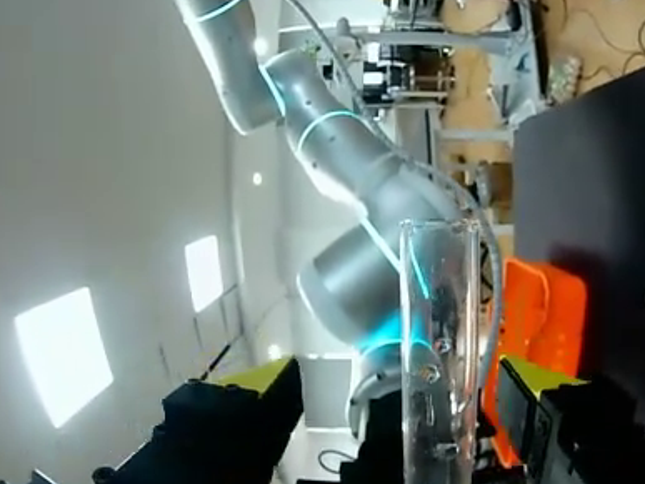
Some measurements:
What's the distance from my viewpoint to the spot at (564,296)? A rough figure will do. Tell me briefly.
Approximately 34 cm.

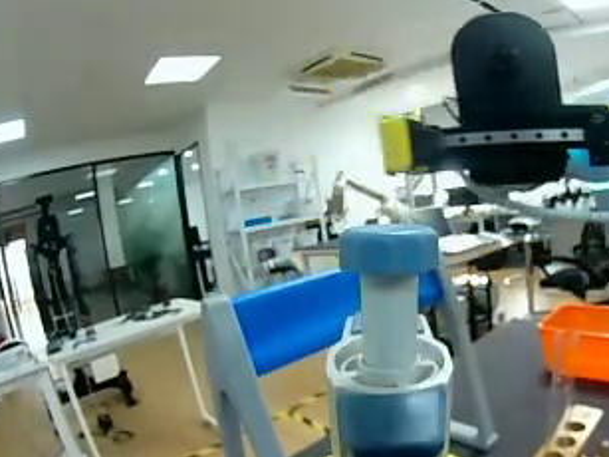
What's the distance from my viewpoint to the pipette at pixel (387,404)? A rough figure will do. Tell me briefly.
Approximately 9 cm.

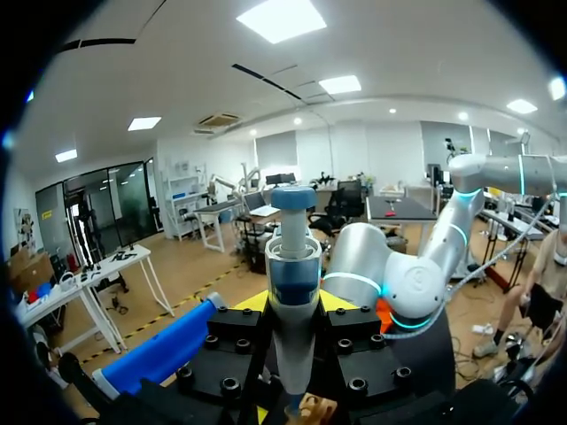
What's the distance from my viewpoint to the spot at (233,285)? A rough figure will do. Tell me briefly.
Approximately 210 cm.

